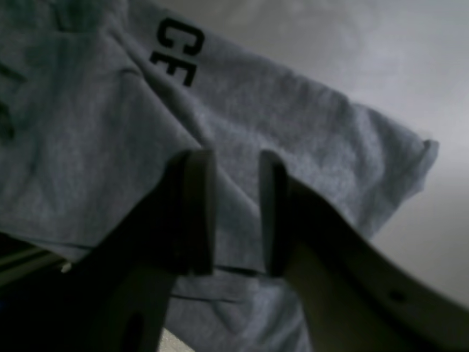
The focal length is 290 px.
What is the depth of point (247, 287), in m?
0.223
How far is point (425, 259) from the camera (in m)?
0.243
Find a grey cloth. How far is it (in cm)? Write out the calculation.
Location: (50, 101)
Opposite edges: (58, 252), (197, 28)
Apparent span = sqrt((197 - 58)^2 + (252 - 28)^2) = 264 px
Real span ≈ 19.3 cm
Distance = focal length * real span / apparent span = 290 * 19.3 / 264 = 21.2 cm
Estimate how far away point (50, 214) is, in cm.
21.0
